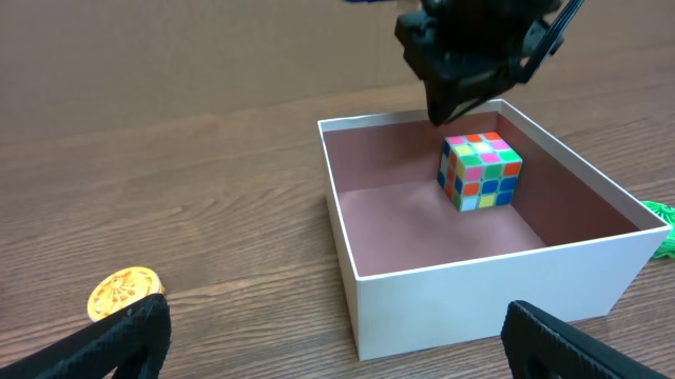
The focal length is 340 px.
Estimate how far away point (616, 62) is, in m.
0.647
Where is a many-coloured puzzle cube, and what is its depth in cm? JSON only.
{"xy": [481, 163], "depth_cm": 31.6}
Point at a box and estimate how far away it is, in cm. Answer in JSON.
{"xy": [554, 251], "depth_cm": 18.8}
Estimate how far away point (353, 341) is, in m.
0.246
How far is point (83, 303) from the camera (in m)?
0.284
